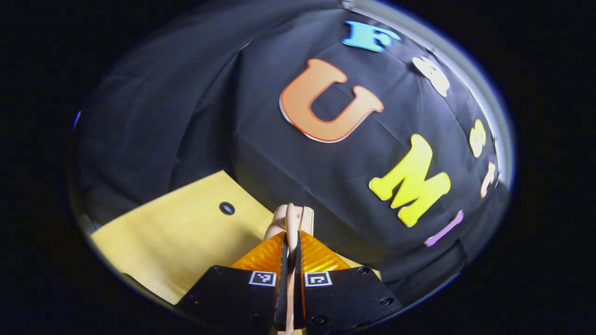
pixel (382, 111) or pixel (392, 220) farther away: Pixel (392, 220).
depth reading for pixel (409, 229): 459 mm.
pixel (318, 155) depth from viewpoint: 449 mm.
